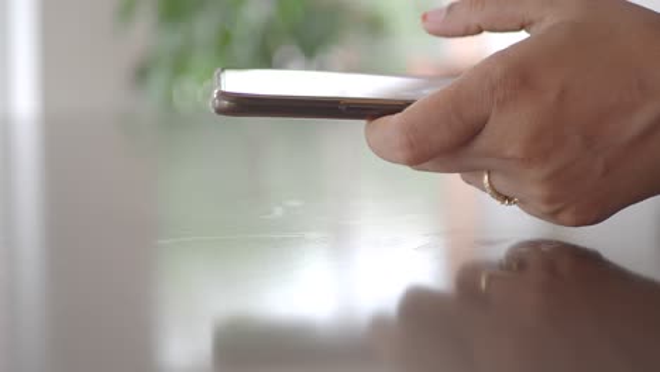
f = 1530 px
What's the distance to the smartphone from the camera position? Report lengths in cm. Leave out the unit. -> 65.3
